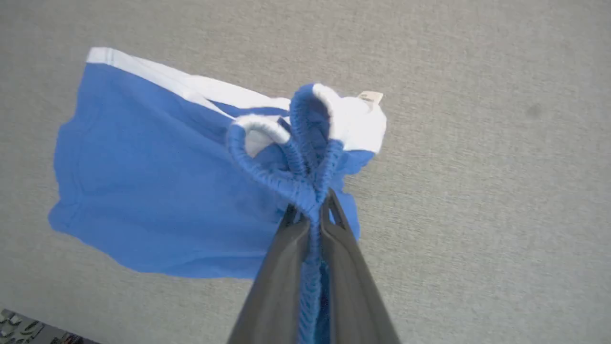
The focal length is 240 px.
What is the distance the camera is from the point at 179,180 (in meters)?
0.184

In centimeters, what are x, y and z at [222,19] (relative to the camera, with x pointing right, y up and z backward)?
(-7.3, 13.3, -20.4)

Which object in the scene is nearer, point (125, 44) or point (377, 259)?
point (377, 259)

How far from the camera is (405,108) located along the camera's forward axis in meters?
0.190

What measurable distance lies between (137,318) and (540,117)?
1.244ft

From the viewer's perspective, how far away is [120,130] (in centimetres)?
18.7

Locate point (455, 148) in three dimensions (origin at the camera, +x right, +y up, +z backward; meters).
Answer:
(0.119, 0.017, -0.186)

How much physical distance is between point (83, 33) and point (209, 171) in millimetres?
186

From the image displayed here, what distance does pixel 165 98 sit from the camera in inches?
7.36

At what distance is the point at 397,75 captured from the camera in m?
0.193

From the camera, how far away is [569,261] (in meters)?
0.178

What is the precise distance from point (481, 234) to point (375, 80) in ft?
0.482

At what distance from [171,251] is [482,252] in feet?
0.800

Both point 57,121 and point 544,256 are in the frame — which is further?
point 57,121

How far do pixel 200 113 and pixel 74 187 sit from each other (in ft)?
0.414

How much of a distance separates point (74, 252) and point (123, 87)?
0.493 feet

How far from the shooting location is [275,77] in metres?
0.196

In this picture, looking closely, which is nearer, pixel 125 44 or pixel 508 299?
pixel 508 299

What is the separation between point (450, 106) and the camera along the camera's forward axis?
0.190 meters

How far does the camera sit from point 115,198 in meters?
0.189

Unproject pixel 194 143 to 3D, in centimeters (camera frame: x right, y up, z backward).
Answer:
(-8.6, 2.1, -18.2)
